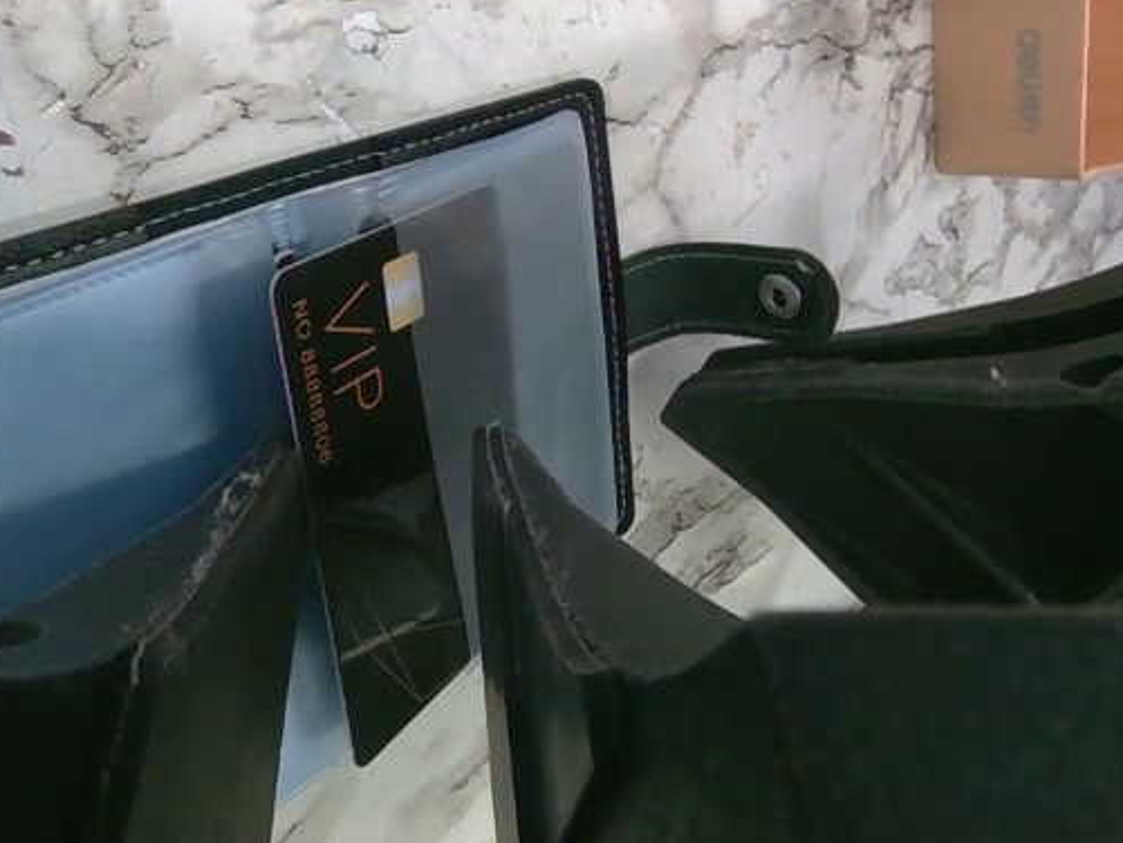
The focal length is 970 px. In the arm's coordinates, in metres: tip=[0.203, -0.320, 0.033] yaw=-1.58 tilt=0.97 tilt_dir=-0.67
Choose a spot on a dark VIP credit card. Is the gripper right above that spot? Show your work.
Dark VIP credit card: at (350, 303)
Going straight down, the gripper lands at: (376, 444)
Error right in the image ≈ -0.004 m
Error up in the image ≈ 0.023 m
Image right, in the arm's axes = (cos(yaw), sin(yaw)) = (cos(-1.58), sin(-1.58)) = (-0.009, -1.000)
Image up, in the arm's axes = (-sin(yaw), cos(yaw)) = (1.000, -0.009)
Move = error right × image right + error up × image up = -0.004 × (-0.009, -1.000) + 0.023 × (1.000, -0.009) = (0.023, 0.004) m
New position = tip + move = (0.203, -0.320) + (0.023, 0.004) = (0.226, -0.316) m
Distance to move = √(0.023² + 0.004²) = 0.023 m
Lined up (within 0.02 m)? 0.023 ≥ 0.02, so no
